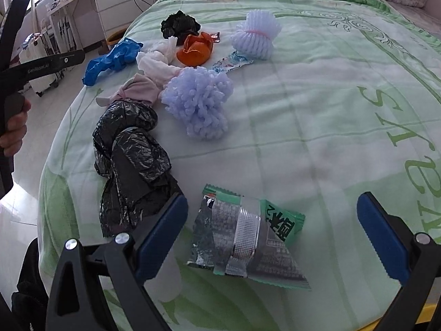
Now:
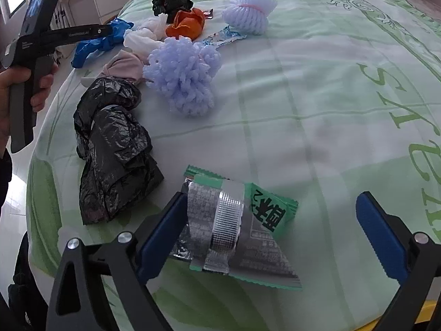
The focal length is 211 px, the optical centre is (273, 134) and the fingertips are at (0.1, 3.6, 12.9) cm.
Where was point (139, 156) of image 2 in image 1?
[162, 176]
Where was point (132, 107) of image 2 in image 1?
[150, 129]
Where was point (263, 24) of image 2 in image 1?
[269, 49]
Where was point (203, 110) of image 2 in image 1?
[218, 133]
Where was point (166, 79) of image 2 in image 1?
[185, 106]
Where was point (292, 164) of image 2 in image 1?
[299, 182]
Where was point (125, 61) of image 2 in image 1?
[141, 84]
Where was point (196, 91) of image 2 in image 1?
[211, 117]
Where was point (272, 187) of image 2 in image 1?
[282, 202]
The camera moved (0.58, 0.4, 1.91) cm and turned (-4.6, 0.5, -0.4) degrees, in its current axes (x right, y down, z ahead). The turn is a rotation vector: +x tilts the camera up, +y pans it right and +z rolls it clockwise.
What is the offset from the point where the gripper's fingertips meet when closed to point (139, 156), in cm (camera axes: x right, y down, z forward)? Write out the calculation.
Same point in image 1: (162, 176)
Lens distortion: too large to triangulate
Depth by eye ≈ 11.1 cm
Right of the camera ≈ -8.3 cm
Down from the camera ≈ 1.4 cm
Offset = (right, down, depth) − fingertips = (-8.3, 1.4, 11.1) − (0.1, 3.6, 12.9) = (-8.4, -2.2, -1.8) cm
Between the fingers? no
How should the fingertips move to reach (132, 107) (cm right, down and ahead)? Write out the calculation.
Same point in image 1: (150, 129)
Lens distortion: too large to triangulate
Depth by eye ≈ 14.5 cm
Right of the camera ≈ -11.7 cm
Down from the camera ≈ -2.2 cm
Offset = (right, down, depth) − fingertips = (-11.7, -2.2, 14.5) − (0.1, 3.6, 12.9) = (-11.8, -5.8, 1.6) cm
Between the fingers? no
